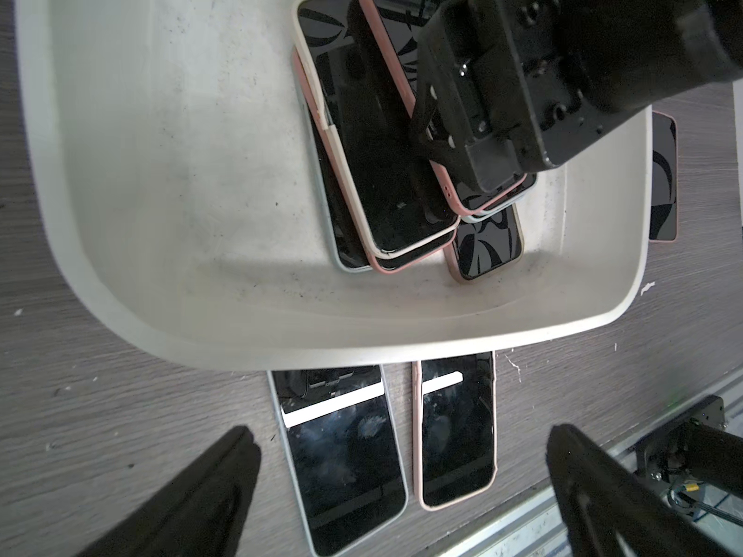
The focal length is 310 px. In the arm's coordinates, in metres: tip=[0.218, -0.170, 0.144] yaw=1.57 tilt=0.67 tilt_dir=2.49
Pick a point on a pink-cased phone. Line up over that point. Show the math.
Pink-cased phone: pixel (418, 465)
Spot straight below the gripper: (312, 359)
Offset right in the picture ≈ 0.081 m
Offset up in the picture ≈ -0.084 m
Picture right, in the arm's axes = (cos(yaw), sin(yaw)) = (cos(1.57), sin(1.57)) = (0.001, 1.000)
Picture up, in the arm's axes = (-sin(yaw), cos(yaw)) = (-1.000, 0.001)
Move = offset right · picture right + offset up · picture up = 0.081 · (0.001, 1.000) + (-0.084) · (-1.000, 0.001) = (0.084, 0.081) m
New position = tip + move = (0.218, -0.170) + (0.084, 0.081) = (0.302, -0.089) m
Length of the move = √(0.084² + 0.081²) = 0.117 m
Lined up already (within 0.02 m)? 0.117 ≥ 0.02, so no
